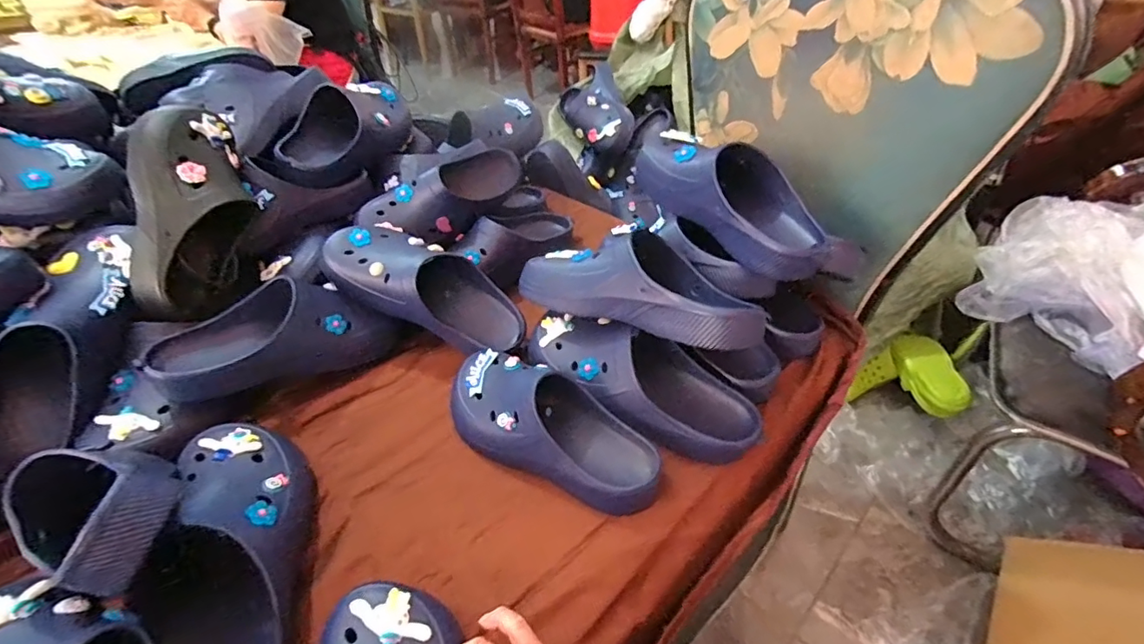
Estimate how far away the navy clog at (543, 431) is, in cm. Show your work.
Edges: (452, 383), (660, 481)
True size ≈ 24.5 cm
Size in pixels = √((660 − 452)² + (481 − 383)²) = 230 px
Focal length ≈ 520 px
Distance from the camera = focal length × true size ÷ size in pixels = 520 × 24.5 ÷ 230 = 55.4 cm
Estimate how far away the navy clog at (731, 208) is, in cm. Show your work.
Edges: (645, 141), (822, 265)
True size ≈ 25.3 cm
Size in pixels = √((822 − 645)² + (265 − 141)²) = 216 px
Distance from the camera = focal length × true size ÷ size in pixels = 520 × 25.3 ÷ 216 = 60.9 cm
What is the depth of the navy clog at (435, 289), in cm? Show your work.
Edges: (324, 241), (524, 336)
True size ≈ 28.3 cm
Size in pixels = √((524 − 324)² + (336 − 241)²) = 221 px
Distance from the camera = focal length × true size ÷ size in pixels = 520 × 28.3 ÷ 221 = 66.6 cm
